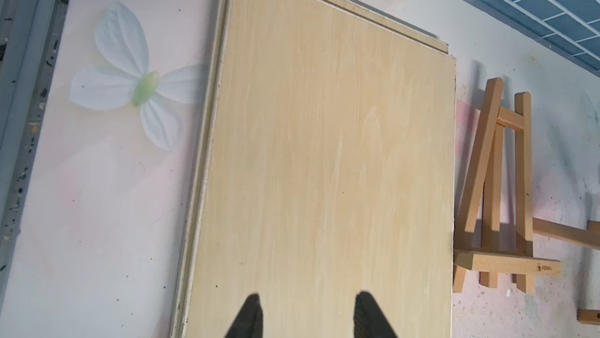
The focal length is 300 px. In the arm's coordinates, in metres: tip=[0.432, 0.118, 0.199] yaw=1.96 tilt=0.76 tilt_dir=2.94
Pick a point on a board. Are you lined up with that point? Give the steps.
Board: pixel (326, 164)
Where the gripper would land if it went straight down: (208, 220)
Error right in the picture ≈ 0.114 m
Error up in the picture ≈ 0.045 m
Picture right, in the arm's axes = (cos(yaw), sin(yaw)) = (cos(1.96), sin(1.96)) = (-0.379, 0.925)
Picture up, in the arm's axes = (-sin(yaw), cos(yaw)) = (-0.925, -0.379)
Move = error right × picture right + error up × picture up = 0.114 × (-0.379, 0.925) + 0.045 × (-0.925, -0.379) = (-0.085, 0.088) m
Target = tip + move = (0.432, 0.118) + (-0.085, 0.088) = (0.347, 0.206) m
Distance to move = √((-0.085)² + 0.088²) = 0.122 m
Lined up (within 0.02 m)? 0.122 ≥ 0.02, so no
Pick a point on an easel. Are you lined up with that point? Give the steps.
Easel: pixel (493, 202)
Where the gripper would land if it went straight down: (208, 220)
Error right in the picture ≈ 0.393 m
Error up in the picture ≈ -0.002 m
Picture right, in the arm's axes = (cos(yaw), sin(yaw)) = (cos(1.96), sin(1.96)) = (-0.379, 0.925)
Picture up, in the arm's axes = (-sin(yaw), cos(yaw)) = (-0.925, -0.379)
Move = error right × picture right + error up × picture up = 0.393 × (-0.379, 0.925) + (-0.002) × (-0.925, -0.379) = (-0.147, 0.364) m
Target = tip + move = (0.432, 0.118) + (-0.147, 0.364) = (0.285, 0.482) m
Distance to move = √((-0.147)² + 0.364²) = 0.393 m
Lined up (within 0.02 m)? 0.393 ≥ 0.02, so no
